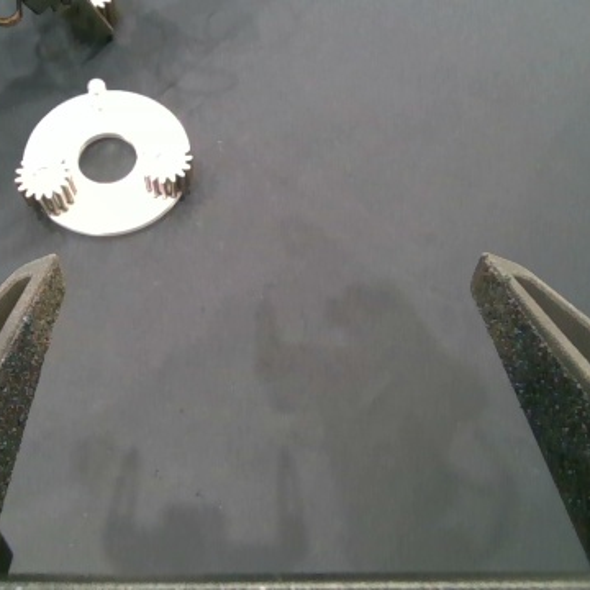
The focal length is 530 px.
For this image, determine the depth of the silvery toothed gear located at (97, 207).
I'd estimate 42.7 centimetres.

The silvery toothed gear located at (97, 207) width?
Around 13.9 centimetres across.

